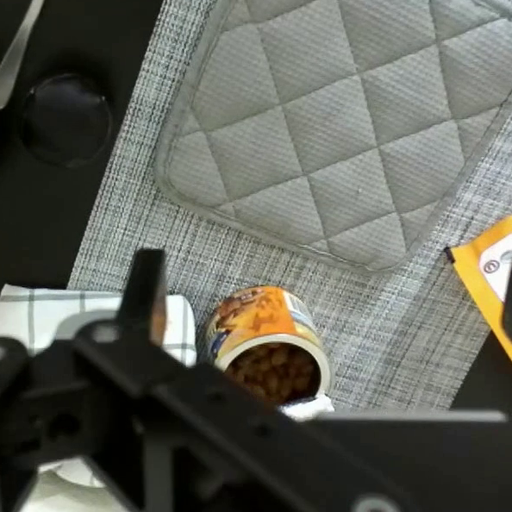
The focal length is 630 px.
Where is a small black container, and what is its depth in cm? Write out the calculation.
Position in the image: (66, 117)
Opposite edges: (55, 165), (75, 73)
Size in the image = √((75 - 55)² + (165 - 73)²) = 94 px
Physical size ≈ 5.5 cm
Depth = focal length × physical size / size in the image = 630 × 5.5 / 94 = 36.9 cm
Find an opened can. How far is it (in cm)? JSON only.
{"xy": [259, 314], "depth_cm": 44.0}
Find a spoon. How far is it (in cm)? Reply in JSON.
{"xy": [27, 34], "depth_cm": 37.9}
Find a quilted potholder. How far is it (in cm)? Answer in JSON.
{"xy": [346, 81], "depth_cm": 40.2}
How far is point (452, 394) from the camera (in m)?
0.534
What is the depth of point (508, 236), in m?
0.446
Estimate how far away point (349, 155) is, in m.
0.424
